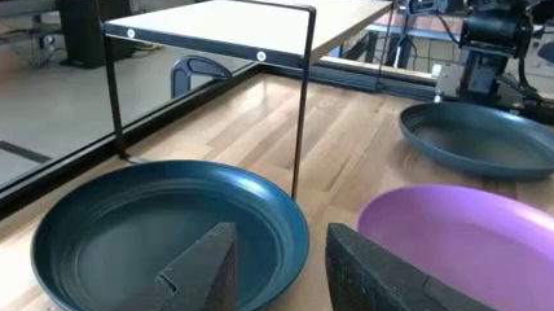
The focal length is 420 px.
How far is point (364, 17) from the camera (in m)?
0.49
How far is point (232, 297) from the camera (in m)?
0.10
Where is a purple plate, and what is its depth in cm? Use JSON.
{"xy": [495, 248], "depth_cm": 35.4}
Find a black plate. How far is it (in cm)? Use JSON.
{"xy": [123, 224], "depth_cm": 35.1}
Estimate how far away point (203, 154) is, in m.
0.48
